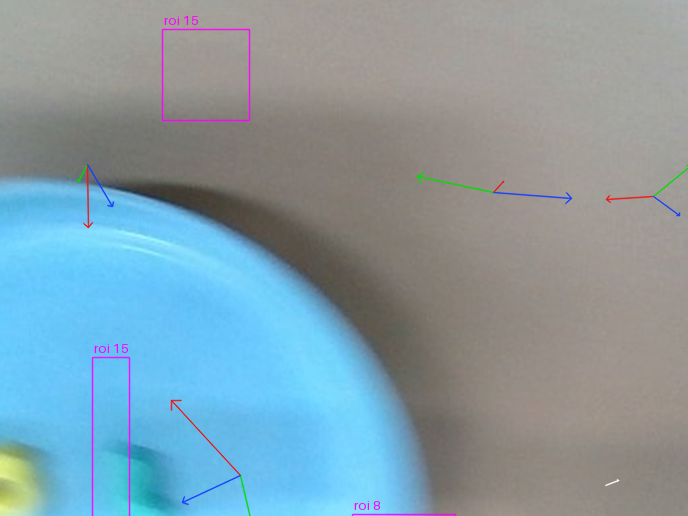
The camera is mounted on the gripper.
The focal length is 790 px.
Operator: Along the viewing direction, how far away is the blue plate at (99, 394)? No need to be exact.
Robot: 25 centimetres
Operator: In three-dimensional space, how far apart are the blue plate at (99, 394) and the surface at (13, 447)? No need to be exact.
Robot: 4 centimetres
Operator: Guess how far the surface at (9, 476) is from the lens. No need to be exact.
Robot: 25 centimetres
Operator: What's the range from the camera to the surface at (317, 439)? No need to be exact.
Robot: 24 centimetres
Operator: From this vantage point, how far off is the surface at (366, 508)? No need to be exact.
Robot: 24 centimetres
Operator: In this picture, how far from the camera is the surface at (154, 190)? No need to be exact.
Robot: 23 centimetres
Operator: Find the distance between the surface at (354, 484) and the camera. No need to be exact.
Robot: 24 centimetres
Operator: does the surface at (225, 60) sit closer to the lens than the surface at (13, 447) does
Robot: Yes
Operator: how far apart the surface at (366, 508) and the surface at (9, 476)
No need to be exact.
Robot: 12 centimetres
